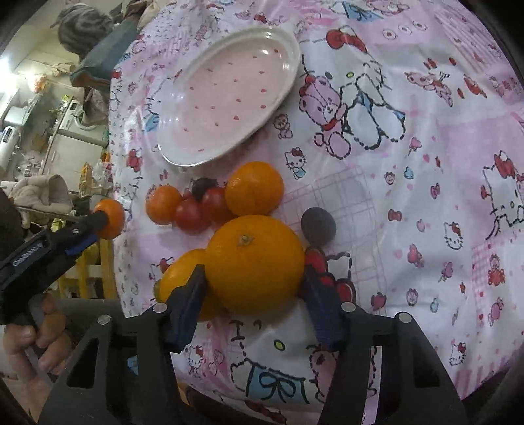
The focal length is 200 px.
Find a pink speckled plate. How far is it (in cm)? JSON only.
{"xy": [230, 90], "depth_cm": 20.3}
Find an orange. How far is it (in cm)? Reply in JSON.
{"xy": [253, 262], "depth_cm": 10.0}
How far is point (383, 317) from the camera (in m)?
0.066
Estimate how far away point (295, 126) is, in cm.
14.8
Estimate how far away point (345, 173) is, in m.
0.122
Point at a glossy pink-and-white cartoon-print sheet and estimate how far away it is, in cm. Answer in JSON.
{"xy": [397, 130], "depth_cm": 10.7}
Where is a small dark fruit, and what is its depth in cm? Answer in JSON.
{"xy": [317, 223], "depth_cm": 12.2}
